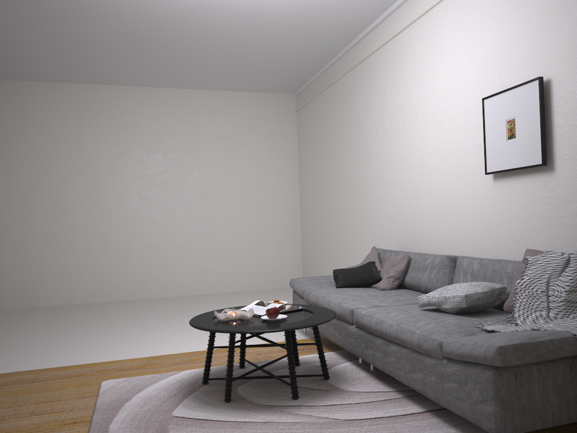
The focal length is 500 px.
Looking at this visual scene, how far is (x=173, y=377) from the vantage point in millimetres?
3448

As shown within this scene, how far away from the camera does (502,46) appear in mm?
3573

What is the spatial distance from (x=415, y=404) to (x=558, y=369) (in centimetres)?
84

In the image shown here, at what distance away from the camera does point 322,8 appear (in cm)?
507

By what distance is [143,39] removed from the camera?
5791mm

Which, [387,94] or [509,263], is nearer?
[509,263]

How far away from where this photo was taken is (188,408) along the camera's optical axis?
285cm

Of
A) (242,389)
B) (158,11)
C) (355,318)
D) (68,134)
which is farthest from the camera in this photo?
(68,134)

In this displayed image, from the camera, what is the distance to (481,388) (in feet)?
6.96

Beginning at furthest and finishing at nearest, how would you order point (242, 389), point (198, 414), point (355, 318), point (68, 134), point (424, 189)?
1. point (68, 134)
2. point (424, 189)
3. point (355, 318)
4. point (242, 389)
5. point (198, 414)

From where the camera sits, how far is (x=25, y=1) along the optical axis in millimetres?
4799

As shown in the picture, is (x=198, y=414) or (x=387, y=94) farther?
(x=387, y=94)

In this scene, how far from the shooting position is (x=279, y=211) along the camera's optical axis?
826cm

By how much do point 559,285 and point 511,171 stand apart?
1250 mm

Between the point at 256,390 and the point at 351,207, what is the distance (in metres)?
3.56

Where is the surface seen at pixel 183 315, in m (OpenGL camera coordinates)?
(-1.25, -1.18, -6.06)

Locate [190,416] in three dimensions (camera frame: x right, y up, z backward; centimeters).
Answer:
(-53, -108, -273)

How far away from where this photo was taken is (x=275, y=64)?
679 centimetres

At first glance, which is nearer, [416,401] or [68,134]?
[416,401]

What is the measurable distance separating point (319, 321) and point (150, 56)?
185 inches

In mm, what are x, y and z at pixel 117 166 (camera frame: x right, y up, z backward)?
(-2551, 746, -7578)

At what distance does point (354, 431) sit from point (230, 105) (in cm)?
645

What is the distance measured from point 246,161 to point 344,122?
222 cm
